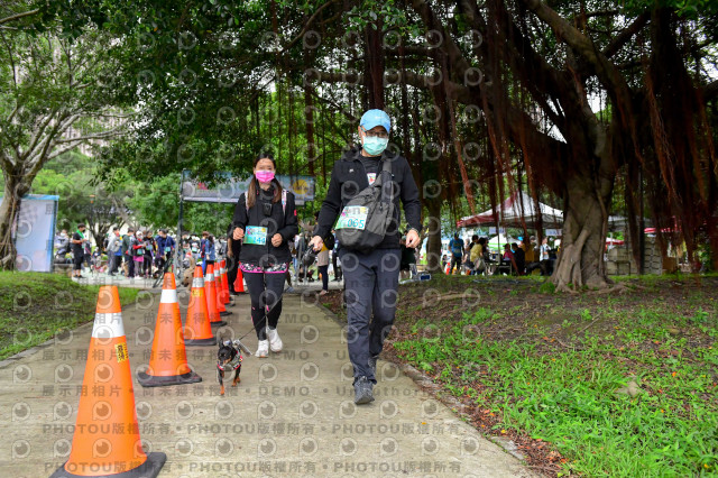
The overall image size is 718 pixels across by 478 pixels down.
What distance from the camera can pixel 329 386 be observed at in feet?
12.9

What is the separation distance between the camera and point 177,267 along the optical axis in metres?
16.9

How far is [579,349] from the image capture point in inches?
175

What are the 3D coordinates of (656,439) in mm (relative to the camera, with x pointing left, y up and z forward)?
(-1548, -1041, 2854)

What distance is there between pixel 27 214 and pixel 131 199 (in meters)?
22.8

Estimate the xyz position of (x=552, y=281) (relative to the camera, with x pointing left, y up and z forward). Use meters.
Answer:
(-2.71, -0.59, 7.68)

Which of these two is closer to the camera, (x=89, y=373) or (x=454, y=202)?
(x=89, y=373)

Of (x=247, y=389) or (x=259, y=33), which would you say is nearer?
(x=247, y=389)

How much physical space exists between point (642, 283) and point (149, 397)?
7215 mm

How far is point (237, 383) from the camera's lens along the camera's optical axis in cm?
393

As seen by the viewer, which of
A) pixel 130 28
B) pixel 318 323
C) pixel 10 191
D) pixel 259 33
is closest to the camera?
pixel 130 28

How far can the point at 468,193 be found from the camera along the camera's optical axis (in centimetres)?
568

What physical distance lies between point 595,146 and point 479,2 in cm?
262

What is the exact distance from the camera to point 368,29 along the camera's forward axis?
20.6ft

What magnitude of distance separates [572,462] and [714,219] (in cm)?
642

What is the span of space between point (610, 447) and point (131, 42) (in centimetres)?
922

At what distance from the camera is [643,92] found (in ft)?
23.5

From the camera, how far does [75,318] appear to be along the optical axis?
7.43 meters

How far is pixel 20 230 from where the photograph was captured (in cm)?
1548

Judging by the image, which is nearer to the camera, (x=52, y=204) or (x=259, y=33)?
(x=259, y=33)

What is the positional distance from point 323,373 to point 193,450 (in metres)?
1.77

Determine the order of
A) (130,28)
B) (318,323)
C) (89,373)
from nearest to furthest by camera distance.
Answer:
(89,373), (130,28), (318,323)

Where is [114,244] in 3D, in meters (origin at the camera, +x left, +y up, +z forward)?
(8.45, -0.17, 19.02)
